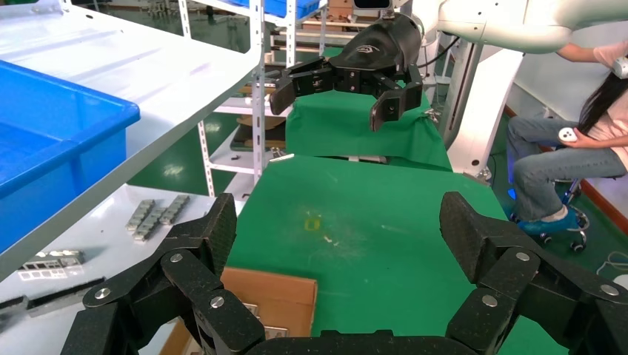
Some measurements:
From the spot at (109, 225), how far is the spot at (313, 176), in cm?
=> It's about 54.8cm.
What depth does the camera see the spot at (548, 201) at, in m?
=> It's roughly 1.814m from the lens.
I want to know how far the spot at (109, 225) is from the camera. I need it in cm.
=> Maybe 83.0cm.
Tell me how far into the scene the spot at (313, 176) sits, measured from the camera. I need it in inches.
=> It's roughly 34.5in from the lens.
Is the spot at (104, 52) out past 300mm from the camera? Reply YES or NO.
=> YES
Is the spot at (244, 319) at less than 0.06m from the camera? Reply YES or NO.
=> NO
